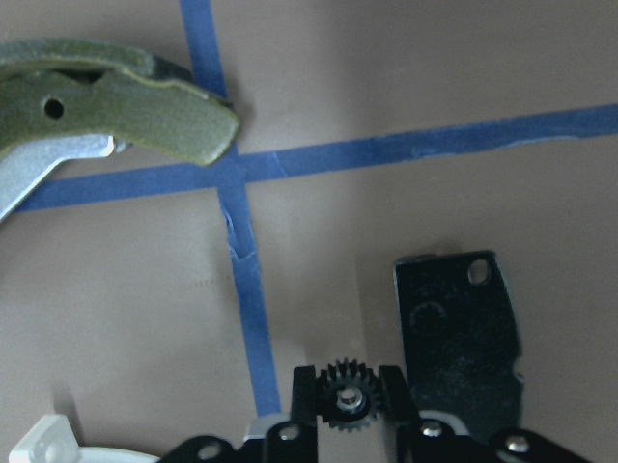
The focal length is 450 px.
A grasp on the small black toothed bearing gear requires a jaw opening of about 0.8 in.
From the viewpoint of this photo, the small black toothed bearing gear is 5.6 in away.
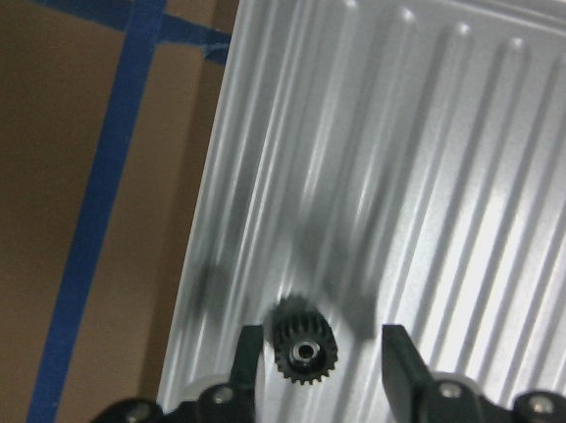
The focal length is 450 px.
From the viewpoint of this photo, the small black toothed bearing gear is 6.0 in away.
